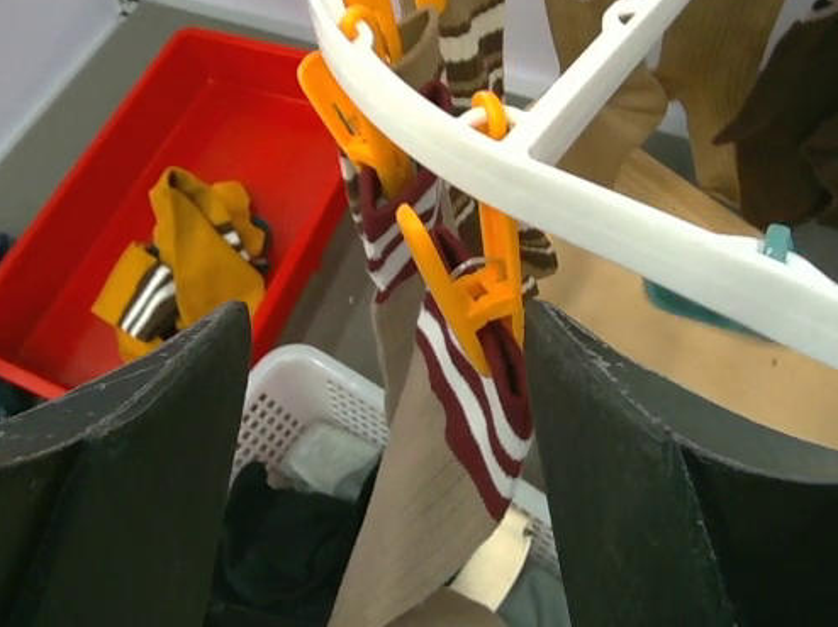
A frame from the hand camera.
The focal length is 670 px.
To get the brown sock at (706, 77) farther from the gripper, should someone slide it right or left in the camera image? Answer: Right.
Viewing this photo on a small screen that starts at the top and scrolls down, which of the orange clip at (477, 297) or the brown sock at (706, 77) comes into view first? Answer: The brown sock.
Moving the center of a region of interest from the brown sock at (706, 77) over to the orange clip at (477, 297), is the horizontal move to the left or right? Answer: Left.
Would the brown sock at (706, 77) need a longer hook than the orange clip at (477, 297) to pull it in to the camera? Answer: Yes.
